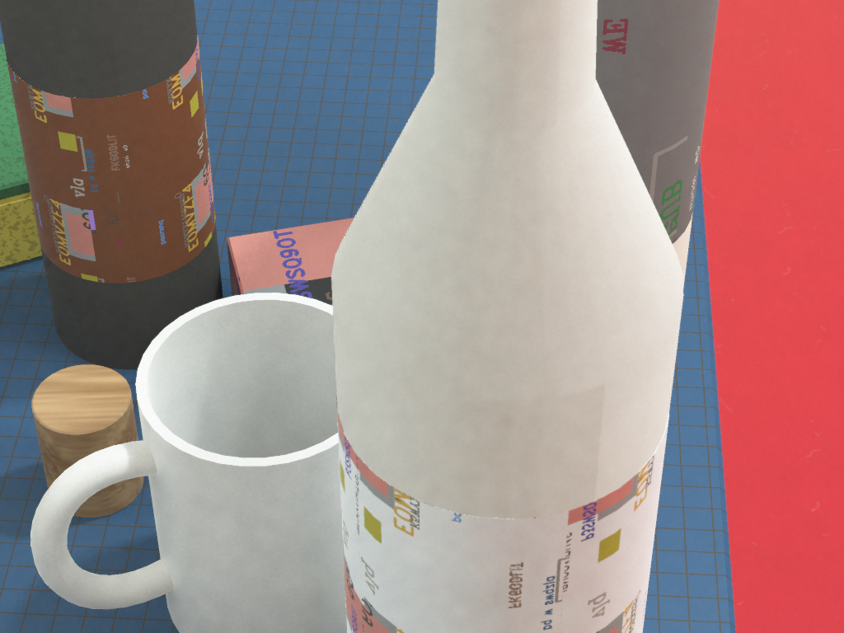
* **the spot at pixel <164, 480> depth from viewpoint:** 20.6 inches
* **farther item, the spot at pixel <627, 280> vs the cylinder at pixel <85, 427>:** The cylinder at pixel <85, 427>
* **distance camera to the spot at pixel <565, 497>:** 16.0 inches
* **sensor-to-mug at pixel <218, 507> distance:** 20.3 inches
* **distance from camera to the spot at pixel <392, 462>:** 16.2 inches
